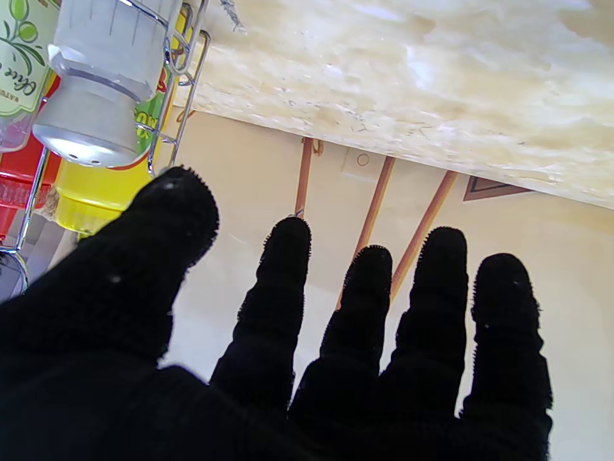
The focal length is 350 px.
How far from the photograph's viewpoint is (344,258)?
40.4 cm

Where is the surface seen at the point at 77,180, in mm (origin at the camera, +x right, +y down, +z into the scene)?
(-114, -25, 174)

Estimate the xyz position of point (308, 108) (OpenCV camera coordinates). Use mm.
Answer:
(1, -105, 303)

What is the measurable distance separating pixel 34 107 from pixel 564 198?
1.360 feet

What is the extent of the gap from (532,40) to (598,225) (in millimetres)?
277

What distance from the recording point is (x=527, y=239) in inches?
13.68

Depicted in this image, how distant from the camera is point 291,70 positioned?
23.4cm

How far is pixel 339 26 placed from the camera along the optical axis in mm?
167

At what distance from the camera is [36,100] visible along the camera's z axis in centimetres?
15.4

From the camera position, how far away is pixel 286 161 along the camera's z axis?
1.418 ft

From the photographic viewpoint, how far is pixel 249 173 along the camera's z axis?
0.440 m

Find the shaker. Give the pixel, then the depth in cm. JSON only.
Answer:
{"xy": [97, 97], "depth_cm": 13.5}

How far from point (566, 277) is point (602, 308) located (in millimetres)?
41

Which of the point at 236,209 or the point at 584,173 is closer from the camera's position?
the point at 584,173

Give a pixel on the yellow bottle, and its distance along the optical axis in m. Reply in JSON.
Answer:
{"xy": [97, 194], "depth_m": 0.178}

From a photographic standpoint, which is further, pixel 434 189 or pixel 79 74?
pixel 434 189

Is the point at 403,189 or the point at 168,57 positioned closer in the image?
the point at 168,57

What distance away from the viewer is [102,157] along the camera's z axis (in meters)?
0.140
